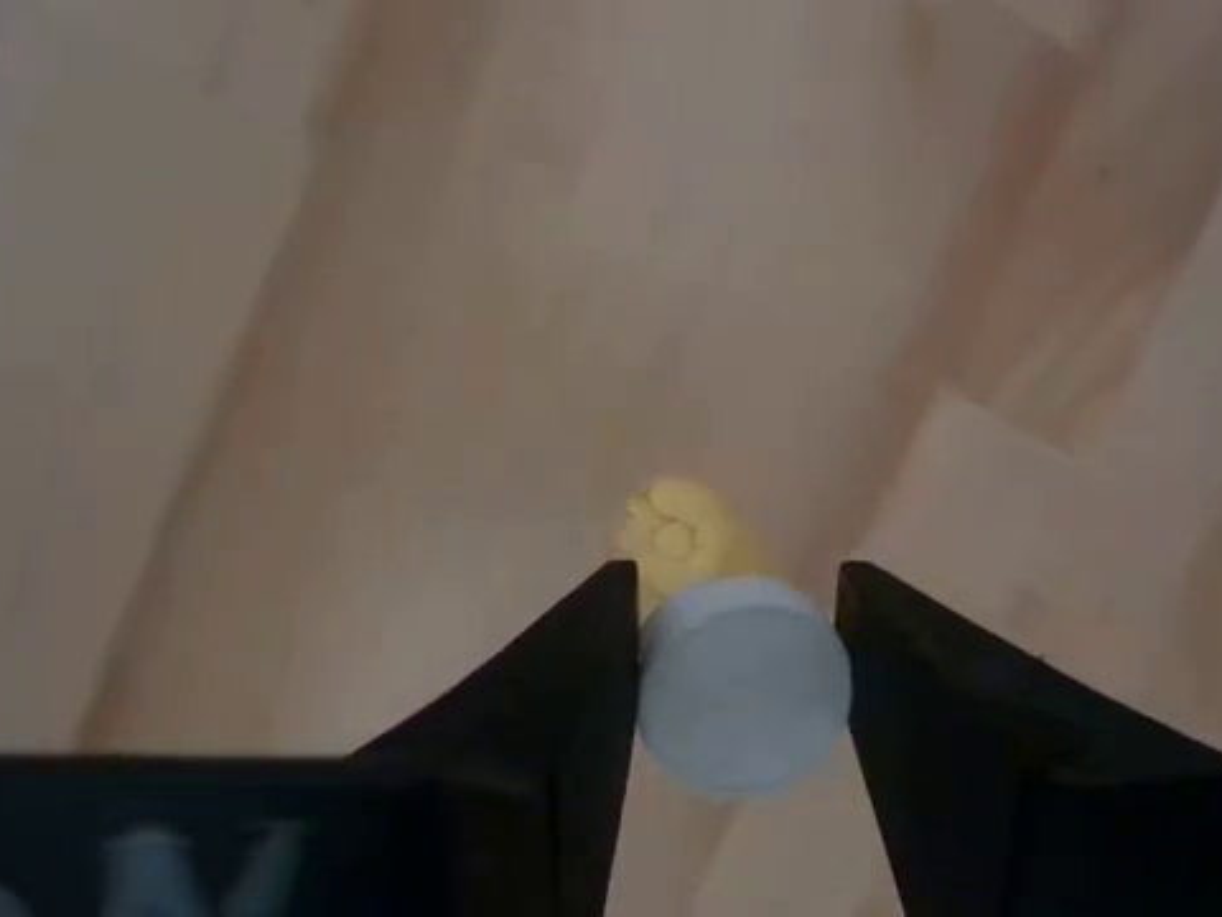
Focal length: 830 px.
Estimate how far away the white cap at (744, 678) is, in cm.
9.9
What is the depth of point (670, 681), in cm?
9.5
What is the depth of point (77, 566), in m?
0.15
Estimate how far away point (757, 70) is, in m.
0.17
